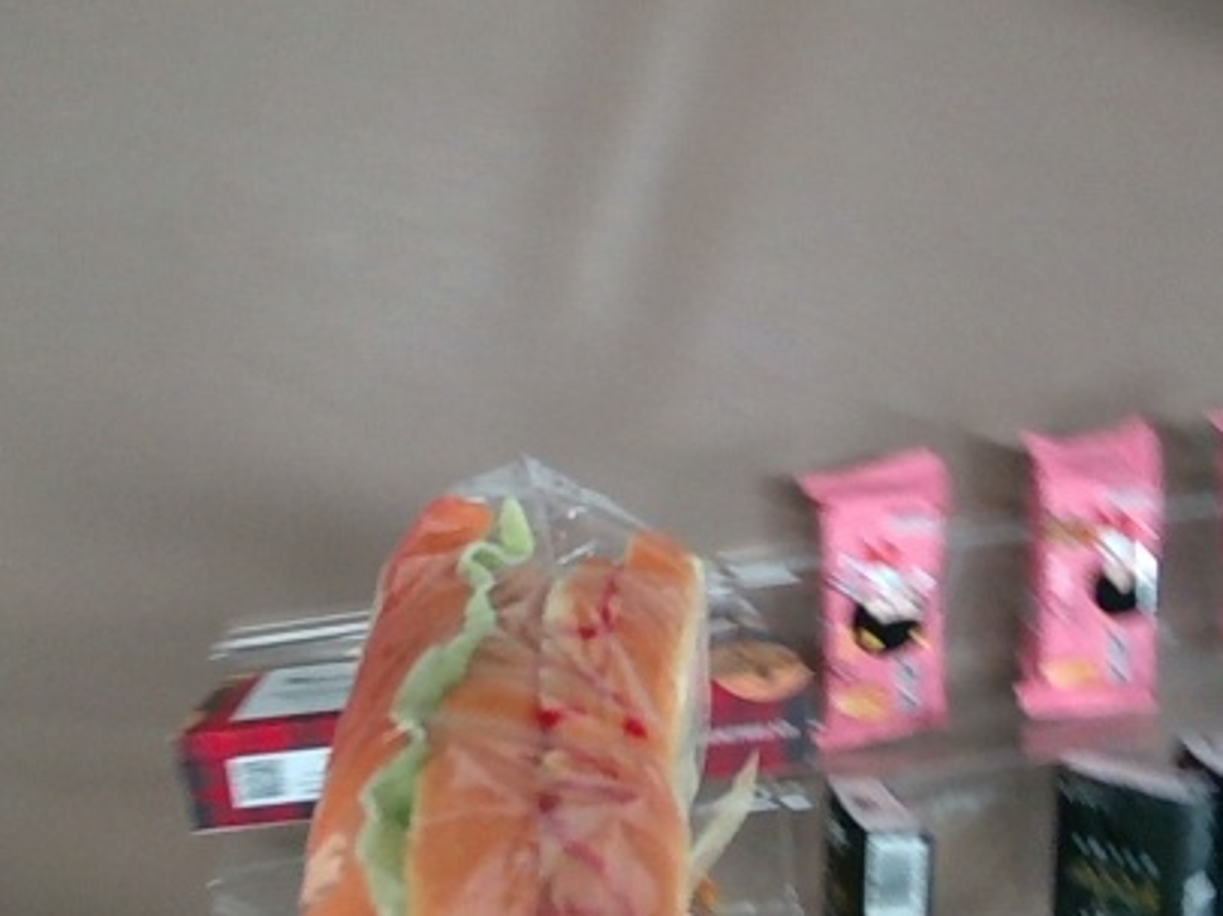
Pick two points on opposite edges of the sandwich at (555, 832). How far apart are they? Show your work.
Actual size: about 4.4 cm
Edges: (322, 792), (688, 855)
Size in pixels = sqrt((688 - 322)^2 + (855 - 792)^2) = 371 px
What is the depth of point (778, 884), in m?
0.538
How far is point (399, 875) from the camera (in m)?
0.120
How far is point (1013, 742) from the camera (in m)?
0.560
